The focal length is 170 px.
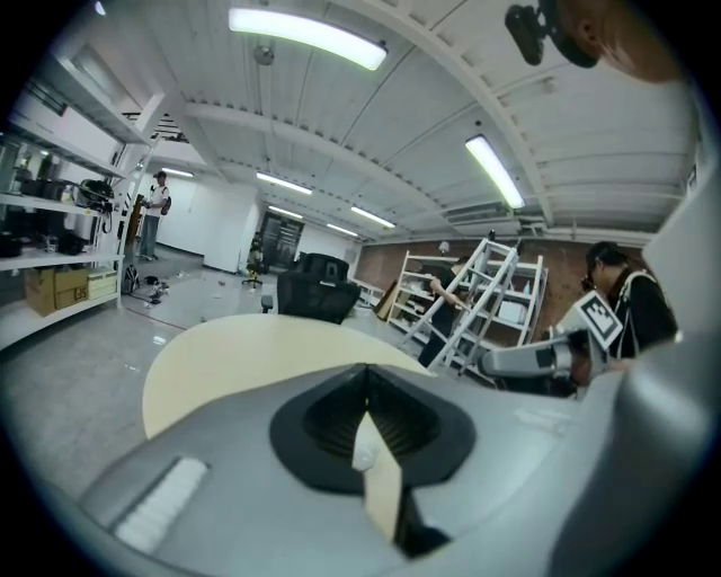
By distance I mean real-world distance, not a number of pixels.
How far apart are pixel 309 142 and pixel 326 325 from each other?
2276 mm

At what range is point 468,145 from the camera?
40.46 inches

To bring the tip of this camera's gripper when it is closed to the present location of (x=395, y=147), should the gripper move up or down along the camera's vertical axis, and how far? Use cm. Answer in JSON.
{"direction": "up", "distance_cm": 168.6}

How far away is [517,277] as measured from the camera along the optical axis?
2053 millimetres

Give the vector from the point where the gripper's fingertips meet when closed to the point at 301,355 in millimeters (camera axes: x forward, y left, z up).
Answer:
(402, 209, -189)

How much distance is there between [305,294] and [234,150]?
3502 mm

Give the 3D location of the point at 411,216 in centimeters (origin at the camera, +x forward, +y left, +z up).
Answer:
(350.1, -106.6, 141.3)

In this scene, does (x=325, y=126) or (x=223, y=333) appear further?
(x=325, y=126)

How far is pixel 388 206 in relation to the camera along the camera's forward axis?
11.508 feet

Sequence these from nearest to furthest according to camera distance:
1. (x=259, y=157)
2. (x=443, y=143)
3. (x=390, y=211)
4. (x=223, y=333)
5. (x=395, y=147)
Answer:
(x=223, y=333)
(x=443, y=143)
(x=395, y=147)
(x=259, y=157)
(x=390, y=211)

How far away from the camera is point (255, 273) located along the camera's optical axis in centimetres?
374.2

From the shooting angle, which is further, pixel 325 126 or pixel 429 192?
pixel 429 192

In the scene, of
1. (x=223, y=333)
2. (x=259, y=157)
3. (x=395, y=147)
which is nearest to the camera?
(x=223, y=333)

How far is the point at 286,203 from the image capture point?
3987 millimetres

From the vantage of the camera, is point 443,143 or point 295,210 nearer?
point 443,143

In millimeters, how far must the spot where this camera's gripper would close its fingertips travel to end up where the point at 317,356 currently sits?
501

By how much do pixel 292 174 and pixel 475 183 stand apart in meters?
3.276

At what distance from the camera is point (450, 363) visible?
2234 millimetres

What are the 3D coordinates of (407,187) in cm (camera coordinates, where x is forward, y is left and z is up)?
(243.8, -70.0, 148.4)

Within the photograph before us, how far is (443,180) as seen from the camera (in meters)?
2.078

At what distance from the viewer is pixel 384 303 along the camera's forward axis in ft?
14.065

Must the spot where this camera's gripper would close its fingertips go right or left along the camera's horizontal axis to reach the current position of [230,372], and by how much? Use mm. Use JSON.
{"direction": "left", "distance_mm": 323}

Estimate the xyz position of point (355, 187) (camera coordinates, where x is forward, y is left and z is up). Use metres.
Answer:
(3.048, 0.144, 1.824)

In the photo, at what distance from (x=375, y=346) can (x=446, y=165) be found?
2238 mm

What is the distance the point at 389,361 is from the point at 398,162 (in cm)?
240.9

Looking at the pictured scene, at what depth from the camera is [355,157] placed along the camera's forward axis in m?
2.030

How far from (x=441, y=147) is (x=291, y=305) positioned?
2.141 m
